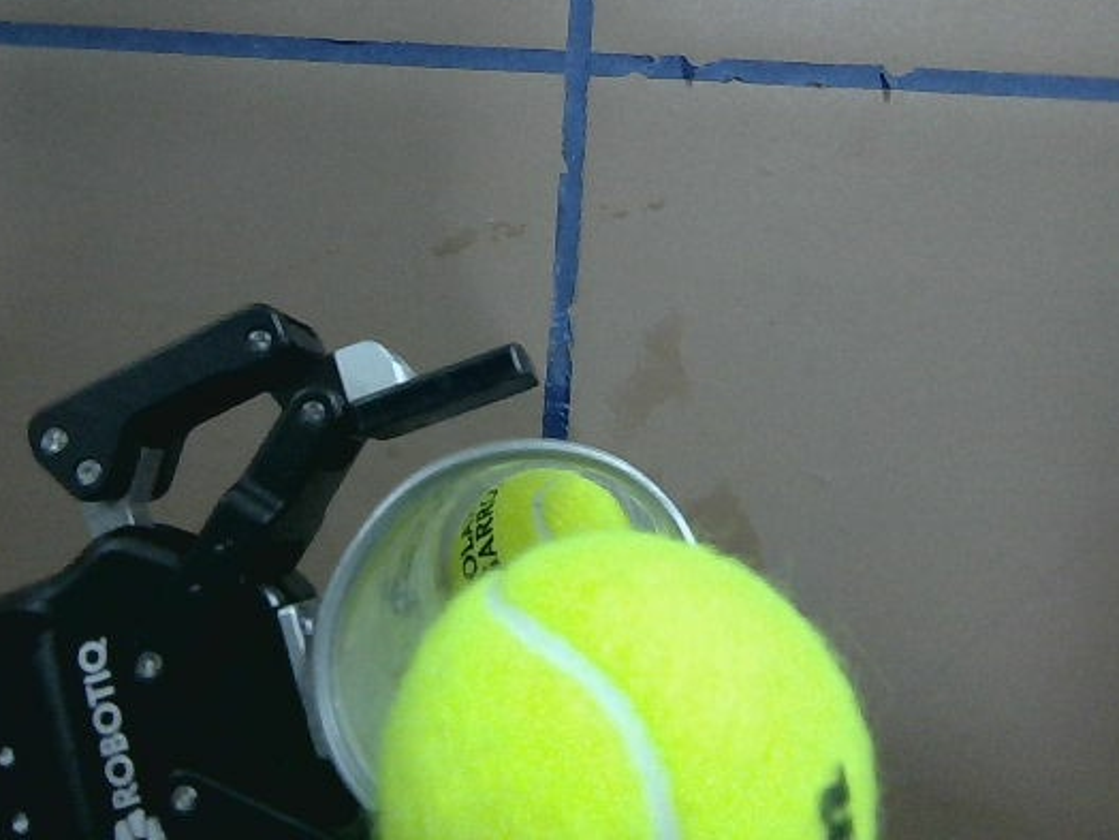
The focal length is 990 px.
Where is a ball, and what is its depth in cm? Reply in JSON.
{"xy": [620, 689], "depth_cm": 12.2}
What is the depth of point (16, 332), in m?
0.41
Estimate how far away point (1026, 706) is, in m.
0.38
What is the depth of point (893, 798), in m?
0.38
